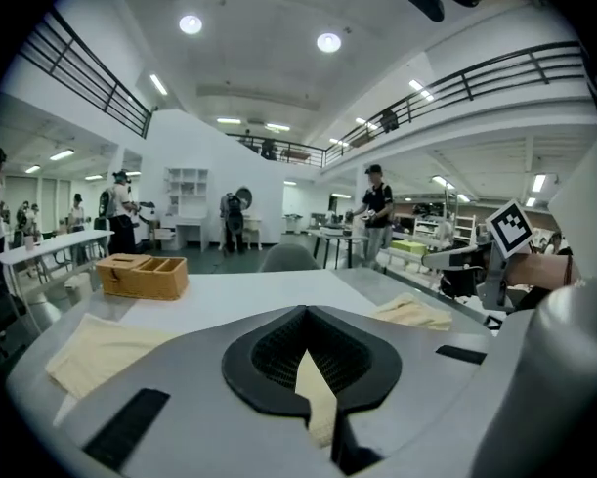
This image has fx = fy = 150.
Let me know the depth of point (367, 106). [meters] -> 3.92 m.
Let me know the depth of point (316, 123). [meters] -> 6.07 m.
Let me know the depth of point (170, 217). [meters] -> 2.66 m.
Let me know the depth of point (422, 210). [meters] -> 2.07 m.
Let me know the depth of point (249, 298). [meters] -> 0.43 m.
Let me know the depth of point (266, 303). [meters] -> 0.42 m.
